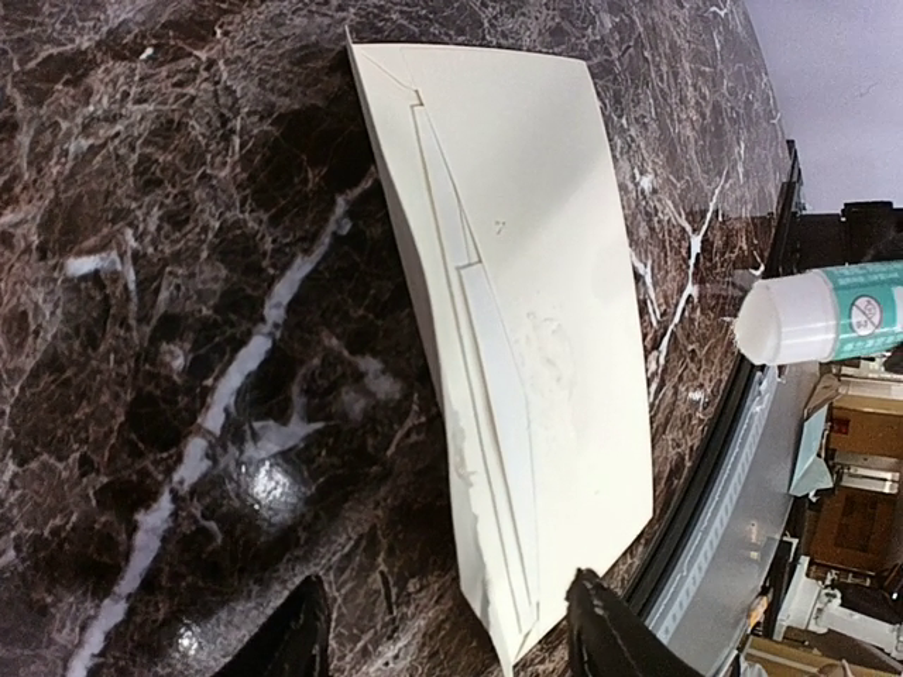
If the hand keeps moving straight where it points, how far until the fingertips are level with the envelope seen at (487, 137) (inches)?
Approx. 3.4 inches
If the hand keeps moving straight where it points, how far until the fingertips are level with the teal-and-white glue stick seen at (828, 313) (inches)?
Approx. 0.7 inches
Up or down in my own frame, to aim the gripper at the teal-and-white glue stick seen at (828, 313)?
Up
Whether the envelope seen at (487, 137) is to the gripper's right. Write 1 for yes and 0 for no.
1
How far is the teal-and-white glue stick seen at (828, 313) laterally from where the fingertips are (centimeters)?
8.5 centimeters right
